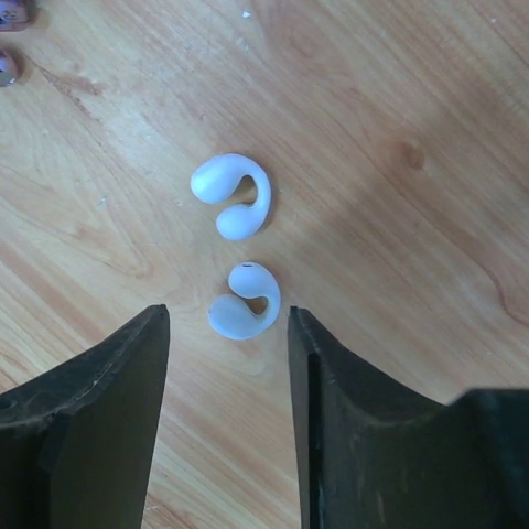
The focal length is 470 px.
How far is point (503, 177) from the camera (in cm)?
13.7
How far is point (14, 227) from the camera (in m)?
0.188
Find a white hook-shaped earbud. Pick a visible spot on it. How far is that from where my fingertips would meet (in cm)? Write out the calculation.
Where the fingertips would meet: pixel (223, 319), depth ≈ 14.9 cm
White hook-shaped earbud: pixel (238, 324), depth ≈ 16.7 cm
Ahead = object depth - fingertip depth = 16.7 - 14.9 = 1.8 cm
Right of the fingertips ≈ 0.5 cm
Down from the fingertips ≈ 0.4 cm
Total distance = sqrt(ahead^2 + right^2 + down^2) = sqrt(1.8^2 + 0.5^2 + 0.4^2) = 1.9 cm
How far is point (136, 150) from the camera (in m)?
0.162
